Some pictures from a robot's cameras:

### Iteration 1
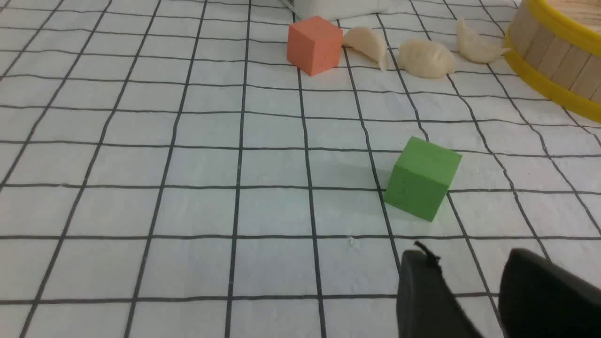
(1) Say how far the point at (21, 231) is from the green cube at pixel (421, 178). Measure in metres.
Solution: 0.238 m.

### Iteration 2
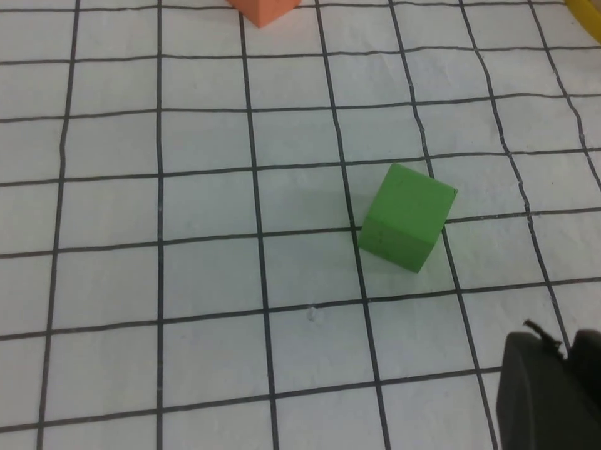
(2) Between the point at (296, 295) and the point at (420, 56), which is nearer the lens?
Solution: The point at (296, 295).
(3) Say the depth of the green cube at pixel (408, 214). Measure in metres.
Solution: 0.258 m.
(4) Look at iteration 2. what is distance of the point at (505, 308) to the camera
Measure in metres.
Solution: 0.279 m.
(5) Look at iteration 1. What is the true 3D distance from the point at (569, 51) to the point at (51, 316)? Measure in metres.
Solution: 0.431 m.
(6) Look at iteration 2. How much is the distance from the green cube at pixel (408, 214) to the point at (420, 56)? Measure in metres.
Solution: 0.141 m.
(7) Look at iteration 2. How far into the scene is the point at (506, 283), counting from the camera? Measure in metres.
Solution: 0.285 m.
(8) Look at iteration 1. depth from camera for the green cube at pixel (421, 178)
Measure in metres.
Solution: 0.259 m.
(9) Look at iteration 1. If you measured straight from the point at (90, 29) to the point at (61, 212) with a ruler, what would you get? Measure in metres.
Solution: 0.234 m.
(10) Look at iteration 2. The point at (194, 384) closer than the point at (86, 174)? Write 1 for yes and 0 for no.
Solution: 1
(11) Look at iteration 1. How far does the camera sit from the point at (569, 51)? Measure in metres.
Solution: 0.370 m.
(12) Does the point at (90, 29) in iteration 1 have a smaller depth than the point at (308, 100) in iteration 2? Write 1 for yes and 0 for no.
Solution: 0
